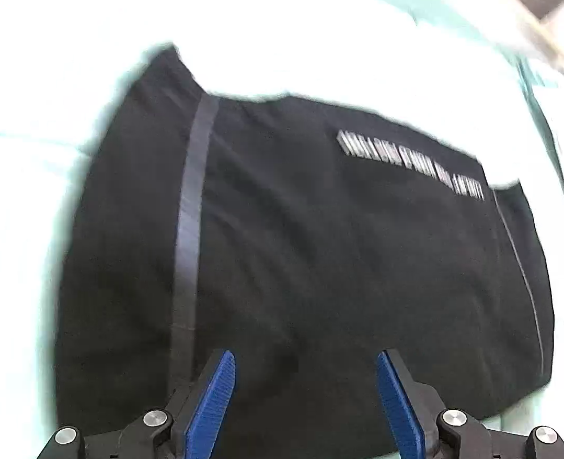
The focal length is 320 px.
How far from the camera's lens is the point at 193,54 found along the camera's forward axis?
37.2 cm

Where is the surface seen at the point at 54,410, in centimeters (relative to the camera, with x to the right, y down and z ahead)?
(-18.7, 13.4, 17.9)

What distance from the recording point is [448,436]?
6.1 cm

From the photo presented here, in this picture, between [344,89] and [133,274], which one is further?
[344,89]

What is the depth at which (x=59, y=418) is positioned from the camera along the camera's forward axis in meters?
0.168

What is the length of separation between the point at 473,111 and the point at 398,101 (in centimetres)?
25.3

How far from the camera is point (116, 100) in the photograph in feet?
1.022

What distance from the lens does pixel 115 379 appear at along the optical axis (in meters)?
0.195

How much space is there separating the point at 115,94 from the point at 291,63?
0.244m

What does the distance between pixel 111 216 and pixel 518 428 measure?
57.3cm

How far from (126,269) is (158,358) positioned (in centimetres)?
7.1

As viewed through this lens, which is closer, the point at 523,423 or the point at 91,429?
the point at 91,429

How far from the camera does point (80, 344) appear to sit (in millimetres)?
198

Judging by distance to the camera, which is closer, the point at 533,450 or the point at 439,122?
the point at 533,450

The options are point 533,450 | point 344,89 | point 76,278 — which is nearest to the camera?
point 533,450

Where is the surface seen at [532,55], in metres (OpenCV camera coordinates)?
(0.798, -0.614, 0.713)

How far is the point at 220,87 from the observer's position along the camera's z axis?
1.209ft

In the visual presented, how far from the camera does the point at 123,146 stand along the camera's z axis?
0.886ft

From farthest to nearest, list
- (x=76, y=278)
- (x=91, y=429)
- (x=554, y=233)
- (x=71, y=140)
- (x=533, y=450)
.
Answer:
(x=554, y=233)
(x=71, y=140)
(x=76, y=278)
(x=91, y=429)
(x=533, y=450)

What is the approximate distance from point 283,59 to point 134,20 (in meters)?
0.231

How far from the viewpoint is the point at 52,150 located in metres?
0.268

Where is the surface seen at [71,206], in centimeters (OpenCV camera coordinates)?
(-19.6, -2.7, 25.6)
